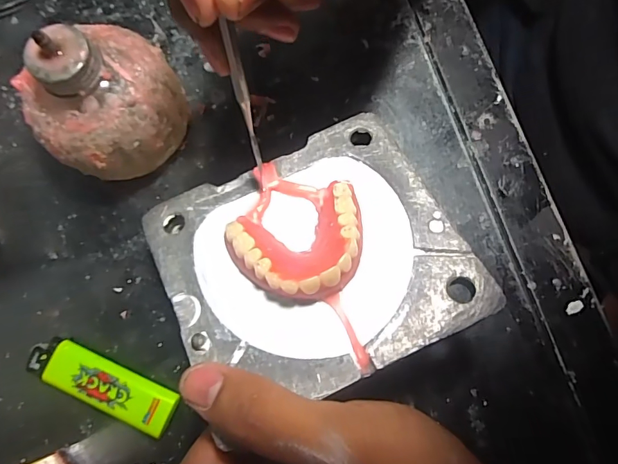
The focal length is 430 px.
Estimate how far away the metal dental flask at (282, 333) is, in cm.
19.7
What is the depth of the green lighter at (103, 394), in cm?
22.3
